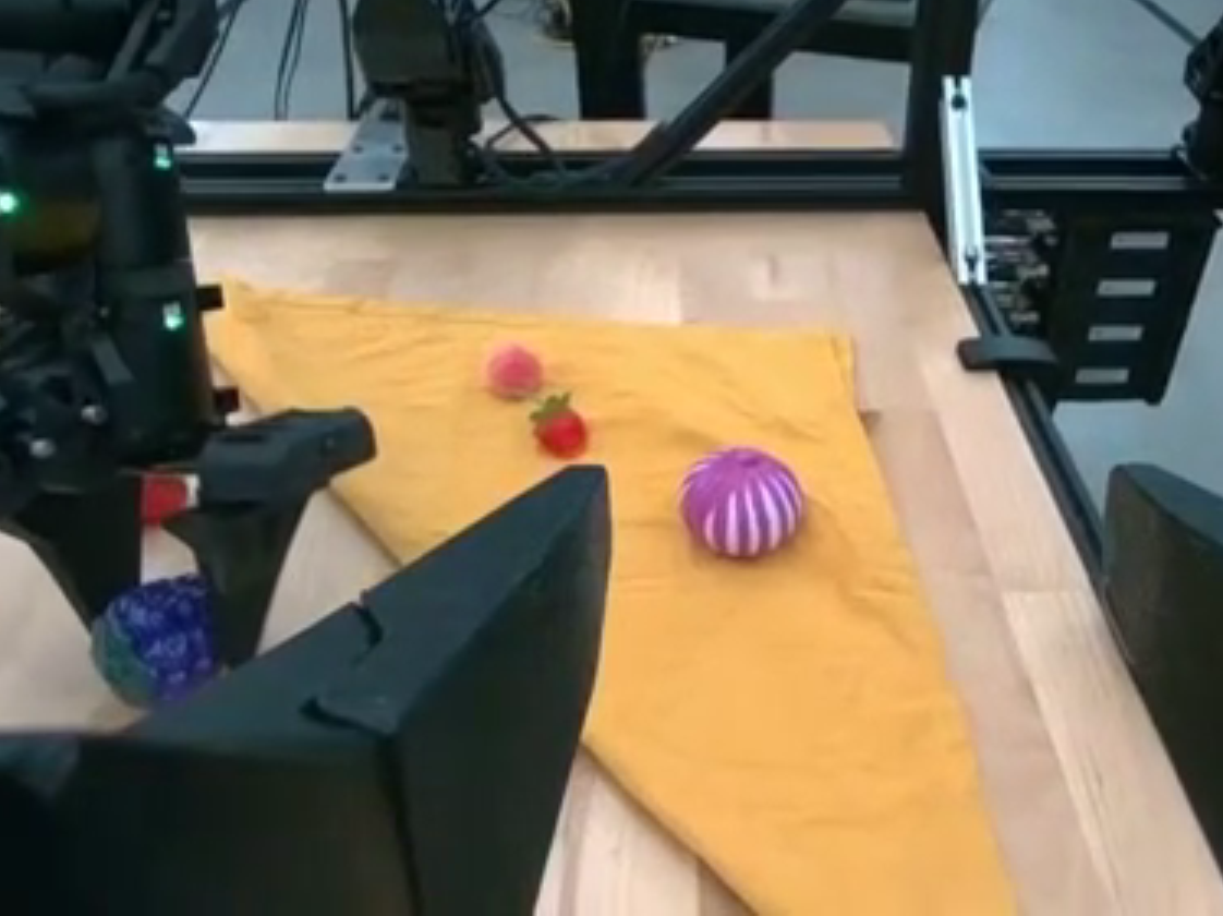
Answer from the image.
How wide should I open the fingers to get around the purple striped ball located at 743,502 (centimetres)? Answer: 5.5 cm or so.
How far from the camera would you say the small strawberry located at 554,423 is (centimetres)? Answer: The depth is 54.5 cm.
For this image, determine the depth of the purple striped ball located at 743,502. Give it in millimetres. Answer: Maybe 473 mm.
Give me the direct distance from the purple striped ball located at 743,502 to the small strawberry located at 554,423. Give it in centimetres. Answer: Roughly 12.6 cm in a straight line.
